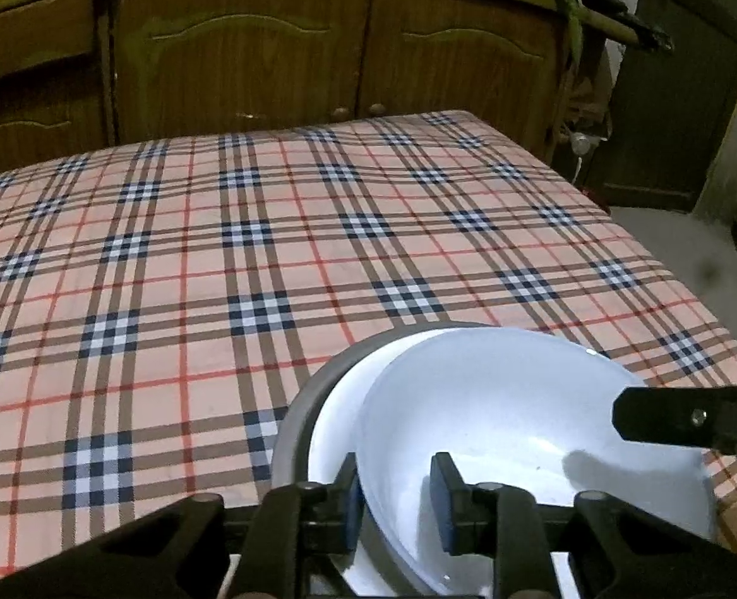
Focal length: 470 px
Measure how far the surface at 278,368 and the surface at 671,68 are from each other.
(A) 31 inches
(B) 107 inches
(C) 70 inches
(D) 46 inches
=> C
The surface at 514,193 — depth?
(A) 19 inches
(B) 11 inches
=> A
please estimate depth for the surface at 539,51
(A) 27 inches
(B) 55 inches
=> A
Which is the closer of the two, the surface at 110,50 or the surface at 278,368?
(A) the surface at 110,50
(B) the surface at 278,368
=> B
